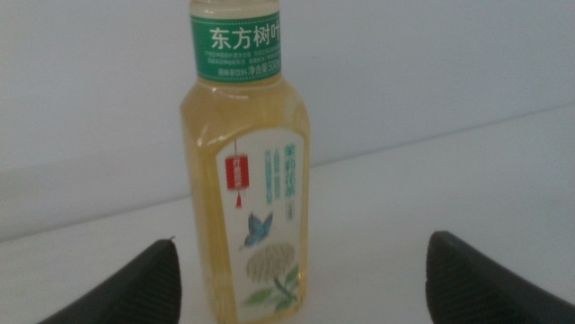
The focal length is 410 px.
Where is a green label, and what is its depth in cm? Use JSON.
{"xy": [236, 43], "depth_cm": 17.7}
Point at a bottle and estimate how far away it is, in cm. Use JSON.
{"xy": [244, 112], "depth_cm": 18.7}
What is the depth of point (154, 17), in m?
0.296
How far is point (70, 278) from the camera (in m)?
0.287
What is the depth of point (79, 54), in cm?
29.0
